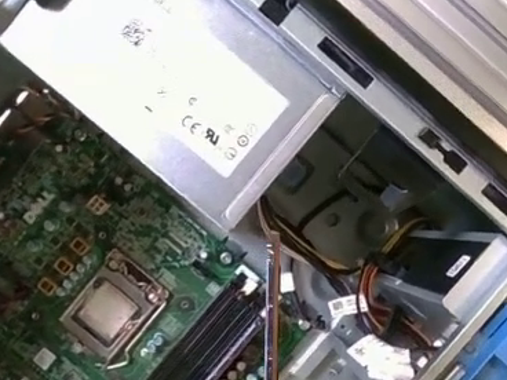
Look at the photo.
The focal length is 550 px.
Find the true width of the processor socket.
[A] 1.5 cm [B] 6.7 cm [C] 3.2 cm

B

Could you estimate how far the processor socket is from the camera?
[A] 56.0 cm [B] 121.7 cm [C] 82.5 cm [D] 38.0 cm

D

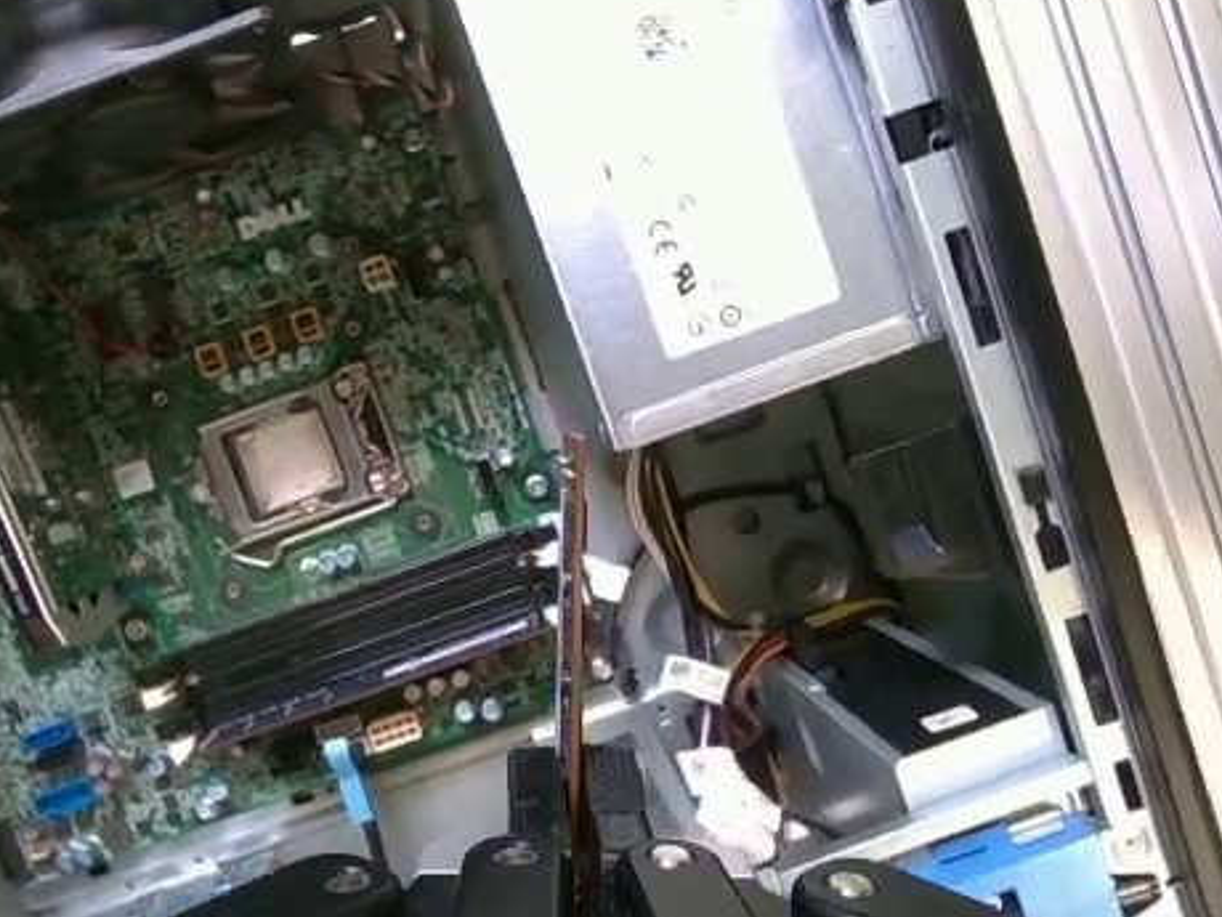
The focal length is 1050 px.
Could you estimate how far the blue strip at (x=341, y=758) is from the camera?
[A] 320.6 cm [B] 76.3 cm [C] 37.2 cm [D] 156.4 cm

C

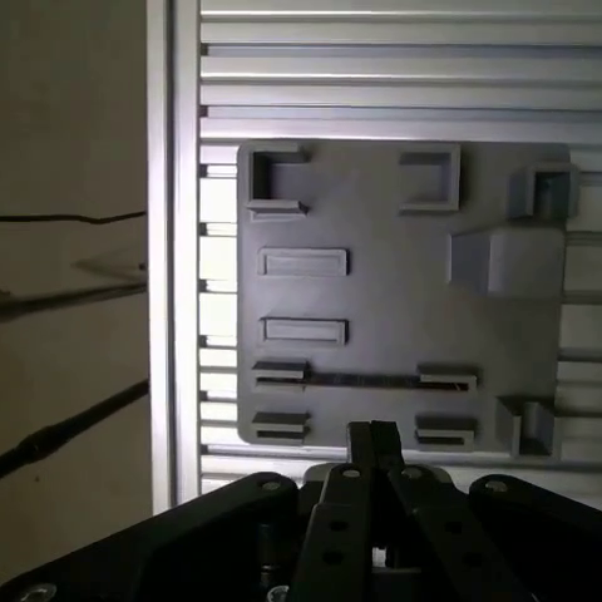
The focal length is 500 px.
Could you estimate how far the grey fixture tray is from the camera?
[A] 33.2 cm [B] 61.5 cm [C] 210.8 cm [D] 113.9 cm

A

